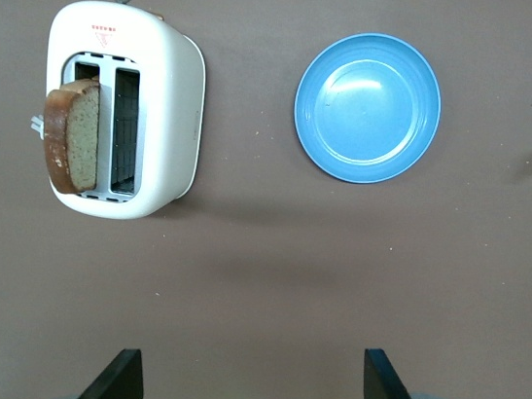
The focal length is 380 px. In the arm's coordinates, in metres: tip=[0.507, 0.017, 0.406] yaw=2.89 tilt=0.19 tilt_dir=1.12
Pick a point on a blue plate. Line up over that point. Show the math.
Blue plate: pixel (367, 102)
Where the gripper would land: (281, 181)
Gap right in the image ≈ 0.123 m
Gap up in the image ≈ 0.110 m
Image right, in the arm's axes = (cos(yaw), sin(yaw)) = (cos(2.89), sin(2.89)) = (-0.969, 0.249)
Image up, in the arm's axes = (-sin(yaw), cos(yaw)) = (-0.249, -0.969)
Move = gap right · image right + gap up · image up = 0.123 · (-0.969, 0.249) + 0.110 · (-0.249, -0.969) = (-0.147, -0.076) m
Target = tip + move = (0.507, 0.017) + (-0.147, -0.076) = (0.360, -0.059) m
Length of the move = √((-0.147)² + (-0.076)²) = 0.165 m
Already lined up (within 0.02 m)? 0.165 ≥ 0.02, so no
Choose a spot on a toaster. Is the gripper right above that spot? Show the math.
Toaster: pixel (149, 68)
Where the gripper would land: (281, 181)
Gap right in the image ≈ -0.124 m
Gap up in the image ≈ 0.147 m
Image right, in the arm's axes = (cos(yaw), sin(yaw)) = (cos(2.89), sin(2.89)) = (-0.969, 0.249)
Image up, in the arm's axes = (-sin(yaw), cos(yaw)) = (-0.249, -0.969)
Move = gap right · image right + gap up · image up = -0.124 · (-0.969, 0.249) + 0.147 · (-0.249, -0.969) = (0.084, -0.173) m
Target = tip + move = (0.507, 0.017) + (0.084, -0.173) = (0.591, -0.156) m
Length of the move = √(0.084² + (-0.173)²) = 0.192 m
Lined up (within 0.02 m)? 0.192 ≥ 0.02, so no
